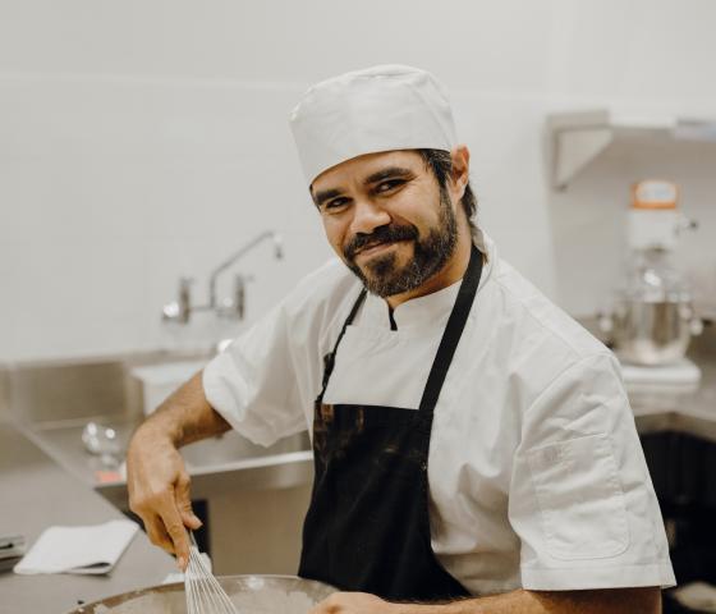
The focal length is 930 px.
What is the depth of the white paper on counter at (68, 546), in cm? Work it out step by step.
Opposite edges: (14, 572), (138, 525)
Physical size ≈ 20.5 cm
Apparent size = √((138 − 14)² + (572 − 525)²) = 133 px
Distance = focal length × physical size ÷ apparent size = 930 × 20.5 ÷ 133 = 143.3 cm
